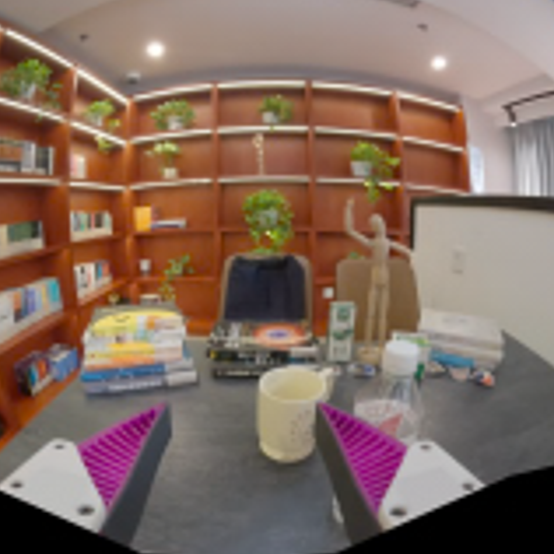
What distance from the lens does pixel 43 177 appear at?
1.282 m

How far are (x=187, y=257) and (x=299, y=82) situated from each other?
6.061 ft

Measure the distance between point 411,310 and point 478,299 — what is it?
1.213 ft

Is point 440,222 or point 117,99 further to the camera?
point 117,99

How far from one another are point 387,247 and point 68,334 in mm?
2053

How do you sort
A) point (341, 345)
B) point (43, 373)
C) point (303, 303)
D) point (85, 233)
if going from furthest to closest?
point (85, 233), point (43, 373), point (303, 303), point (341, 345)

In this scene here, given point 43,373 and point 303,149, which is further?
point 303,149

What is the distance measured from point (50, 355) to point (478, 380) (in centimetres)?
215.2

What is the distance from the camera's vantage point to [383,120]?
2444mm

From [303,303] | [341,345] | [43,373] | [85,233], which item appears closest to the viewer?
[341,345]

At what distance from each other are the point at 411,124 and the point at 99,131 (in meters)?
2.675

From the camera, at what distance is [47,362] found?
4.783 feet

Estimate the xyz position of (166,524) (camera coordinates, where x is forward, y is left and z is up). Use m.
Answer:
(0.241, 0.114, -0.279)

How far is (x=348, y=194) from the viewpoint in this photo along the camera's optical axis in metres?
2.555

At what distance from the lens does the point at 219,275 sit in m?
2.664

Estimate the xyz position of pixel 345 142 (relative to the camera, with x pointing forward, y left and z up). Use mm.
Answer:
(2472, -627, 1180)

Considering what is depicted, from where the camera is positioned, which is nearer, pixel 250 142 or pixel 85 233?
pixel 85 233

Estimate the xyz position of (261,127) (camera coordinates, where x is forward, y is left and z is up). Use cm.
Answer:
(229.8, 10.0, 121.7)

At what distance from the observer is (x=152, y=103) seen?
2332 millimetres

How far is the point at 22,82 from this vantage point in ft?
2.909

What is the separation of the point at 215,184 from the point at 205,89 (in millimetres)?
866

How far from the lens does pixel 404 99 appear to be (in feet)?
7.567

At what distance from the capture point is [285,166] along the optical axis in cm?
250.8
